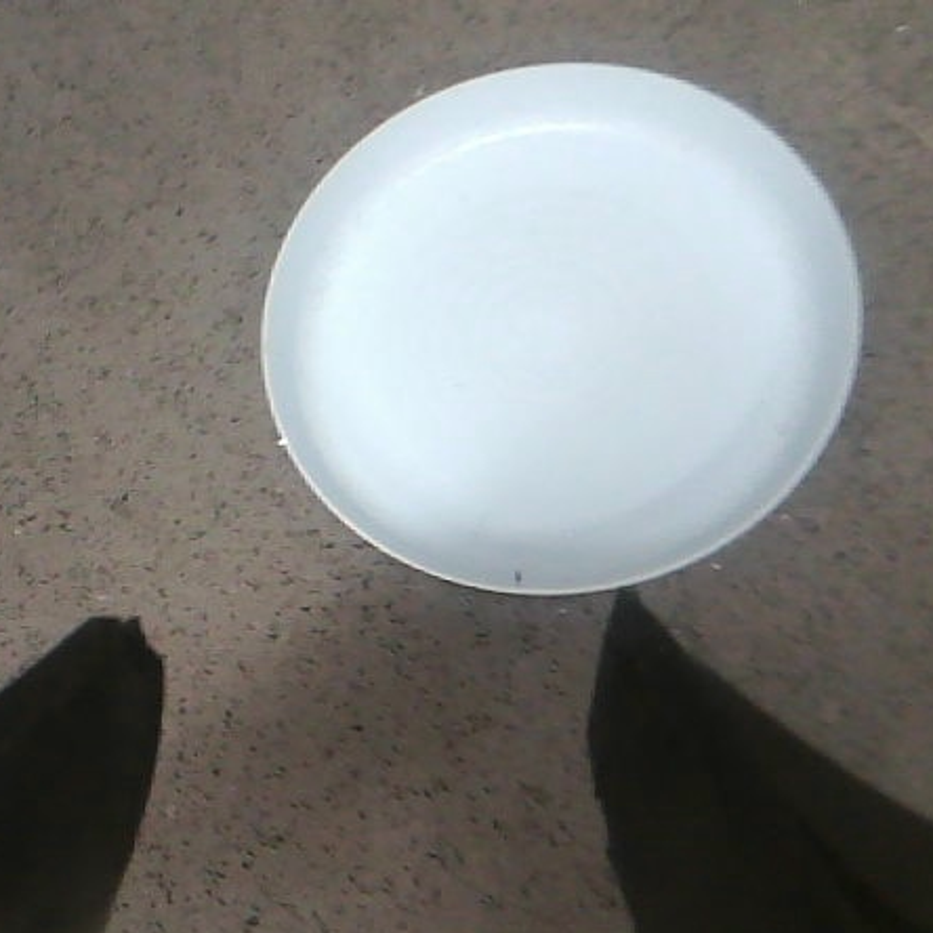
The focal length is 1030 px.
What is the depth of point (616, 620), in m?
0.116
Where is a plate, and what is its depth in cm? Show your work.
Position in the image: (564, 314)
Opposite edges: (263, 329), (860, 329)
Size in the image = 860 − 263 = 597 px
True size ≈ 18.4 cm
Depth = focal length × true size / size in the image = 1030 × 18.4 / 597 = 31.7 cm
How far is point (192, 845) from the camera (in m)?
0.308
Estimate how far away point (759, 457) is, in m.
0.311
